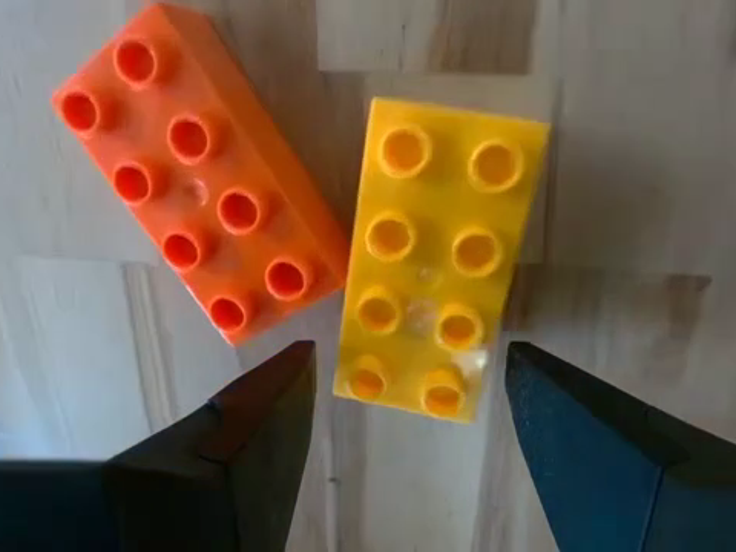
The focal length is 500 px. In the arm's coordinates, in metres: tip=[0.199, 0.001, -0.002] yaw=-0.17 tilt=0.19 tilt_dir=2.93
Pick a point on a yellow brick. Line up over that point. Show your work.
Yellow brick: pixel (443, 256)
Going straight down, the gripper lands at: (420, 367)
Offset right in the picture: about 0.004 m
Offset up in the picture: about 0.027 m
Picture right, in the arm's axes = (cos(yaw), sin(yaw)) = (cos(-0.17), sin(-0.17)) = (0.986, -0.169)
Picture up, in the arm's axes = (-sin(yaw), cos(yaw)) = (0.169, 0.986)
Move = offset right * picture right + offset up * picture up = 0.004 * (0.986, -0.169) + 0.027 * (0.169, 0.986) = (0.009, 0.026) m
Target = tip + move = (0.199, 0.001) + (0.009, 0.026) = (0.208, 0.027) m
Distance to move = sqrt(0.009^2 + 0.026^2) = 0.028 m
Lined up before moving (within 0.02 m)? 0.028 >= 0.02, so no
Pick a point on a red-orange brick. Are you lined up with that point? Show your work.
Red-orange brick: pixel (200, 190)
Going straight down, the gripper lands at: (420, 367)
Offset right in the picture: about -0.045 m
Offset up in the picture: about 0.039 m
Picture right, in the arm's axes = (cos(yaw), sin(yaw)) = (cos(-0.17), sin(-0.17)) = (0.986, -0.169)
Picture up, in the arm's axes = (-sin(yaw), cos(yaw)) = (0.169, 0.986)
Move = offset right * picture right + offset up * picture up = -0.045 * (0.986, -0.169) + 0.039 * (0.169, 0.986) = (-0.038, 0.046) m
Target = tip + move = (0.199, 0.001) + (-0.038, 0.046) = (0.161, 0.047) m
Distance to move = sqrt((-0.038)^2 + 0.046^2) = 0.060 m
Lined up (within 0.02 m)? 0.060 >= 0.02, so no
